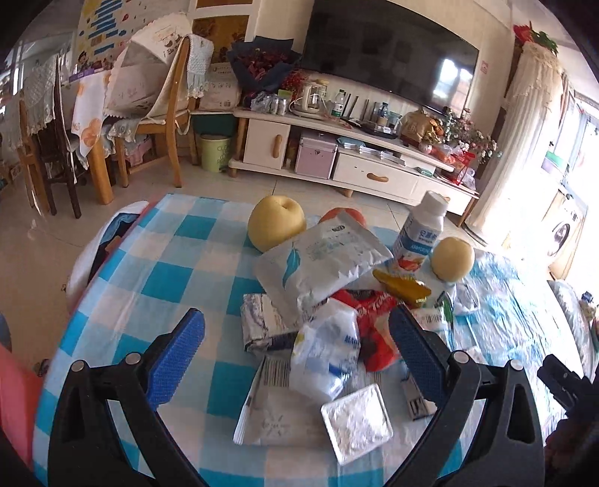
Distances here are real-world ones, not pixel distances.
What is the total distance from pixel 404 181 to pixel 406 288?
1.305 meters

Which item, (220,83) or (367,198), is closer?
(220,83)

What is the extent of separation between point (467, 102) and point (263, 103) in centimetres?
150.1

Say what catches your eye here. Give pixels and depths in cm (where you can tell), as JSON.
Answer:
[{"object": "TV cabinet", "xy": [337, 157], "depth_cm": 127.9}, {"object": "gold wrapper", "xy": [403, 286], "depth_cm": 24.8}, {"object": "crumpled white bag", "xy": [325, 355]}, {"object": "red wrapper", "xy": [374, 330], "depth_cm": 21.3}, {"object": "large white pouch", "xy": [318, 262], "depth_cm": 24.4}, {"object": "blue-checked tablecloth", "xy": [168, 277], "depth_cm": 25.8}]

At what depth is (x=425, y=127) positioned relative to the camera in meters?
1.248

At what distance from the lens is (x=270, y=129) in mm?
1188

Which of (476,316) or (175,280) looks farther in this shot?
(476,316)

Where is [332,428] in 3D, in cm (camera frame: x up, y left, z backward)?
(-15.7, -3.1, -14.8)

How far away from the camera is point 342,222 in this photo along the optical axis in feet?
0.949

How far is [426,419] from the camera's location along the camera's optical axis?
166 millimetres

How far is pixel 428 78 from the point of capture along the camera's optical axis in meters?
1.065

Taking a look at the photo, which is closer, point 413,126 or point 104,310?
point 104,310

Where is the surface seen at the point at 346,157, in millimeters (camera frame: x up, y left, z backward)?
(514, -297, -1257)

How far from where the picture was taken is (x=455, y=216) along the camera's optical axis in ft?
5.111

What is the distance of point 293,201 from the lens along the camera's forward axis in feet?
1.018

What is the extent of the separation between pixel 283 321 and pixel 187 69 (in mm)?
1227

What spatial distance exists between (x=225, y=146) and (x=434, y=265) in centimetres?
135.9

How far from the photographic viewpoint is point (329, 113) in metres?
1.280
